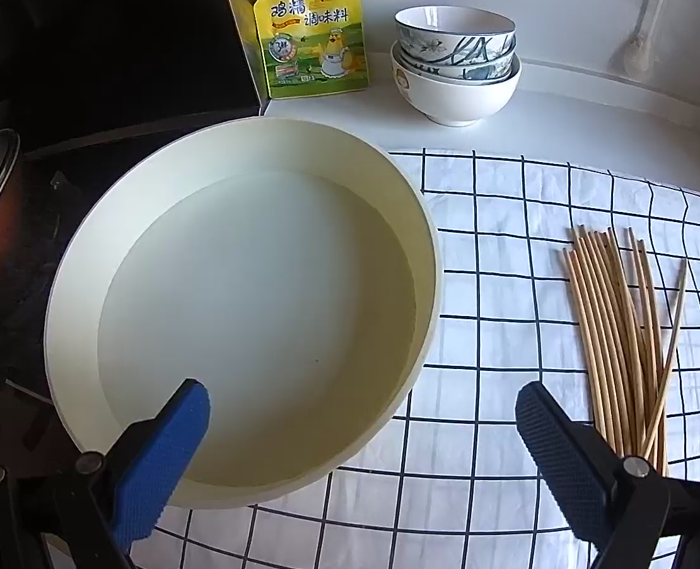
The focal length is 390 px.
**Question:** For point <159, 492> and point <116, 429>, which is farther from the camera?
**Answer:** point <116, 429>

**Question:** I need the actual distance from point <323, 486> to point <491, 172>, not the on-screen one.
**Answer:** 0.296 metres

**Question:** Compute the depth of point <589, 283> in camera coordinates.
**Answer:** 0.275 metres

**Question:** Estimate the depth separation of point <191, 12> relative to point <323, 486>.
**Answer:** 0.072 metres

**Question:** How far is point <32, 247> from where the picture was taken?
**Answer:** 0.261 metres

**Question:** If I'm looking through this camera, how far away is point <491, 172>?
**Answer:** 0.329 metres

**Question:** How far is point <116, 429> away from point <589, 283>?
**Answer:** 0.387 metres

